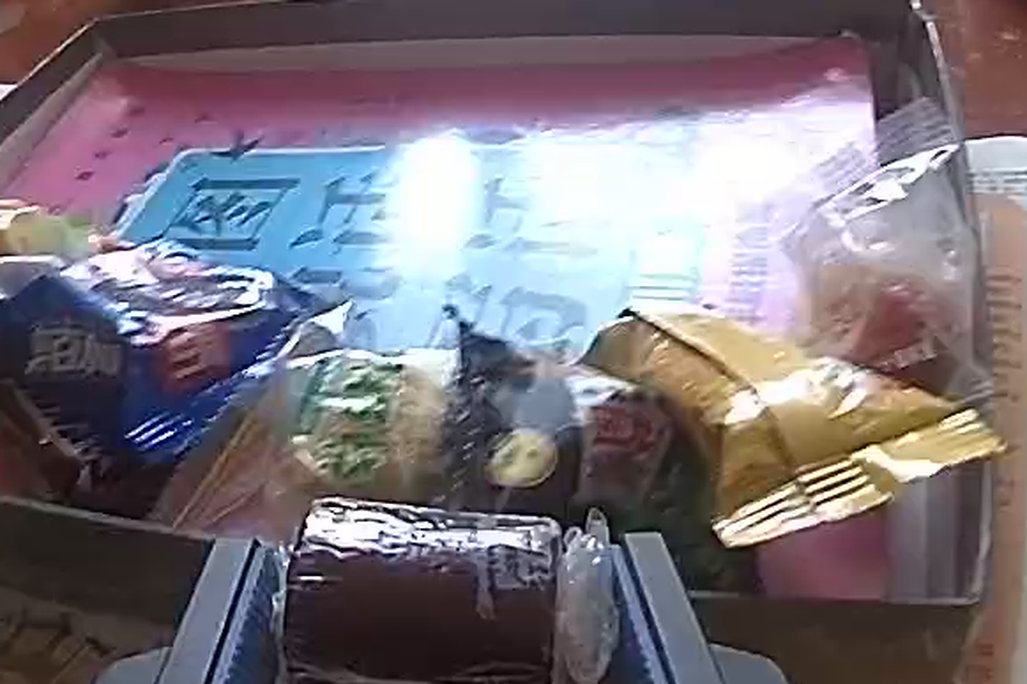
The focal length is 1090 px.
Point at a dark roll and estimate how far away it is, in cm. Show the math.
Pixel: (412, 615)
Edges: (281, 609), (555, 634)
Span in the image = √((555 - 281)² + (634 - 609)²) = 275 px
Actual span ≈ 2.8 cm
Distance = focal length × actual span / span in the image = 1090 × 2.8 / 275 = 11.1 cm
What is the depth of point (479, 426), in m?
0.183
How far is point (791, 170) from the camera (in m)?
0.287
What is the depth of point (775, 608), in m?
0.155
